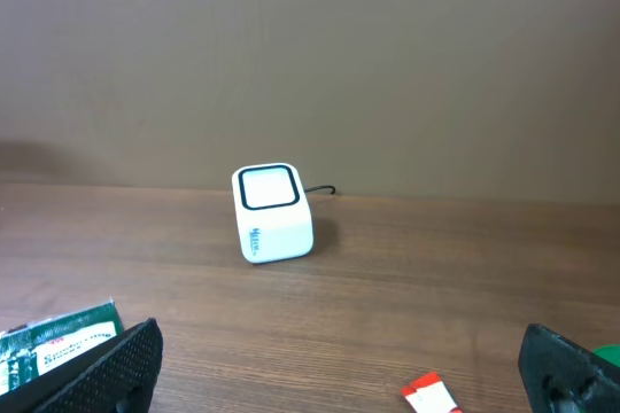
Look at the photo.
Measured from the fingertips, the pale green packet is 36.7 cm away.
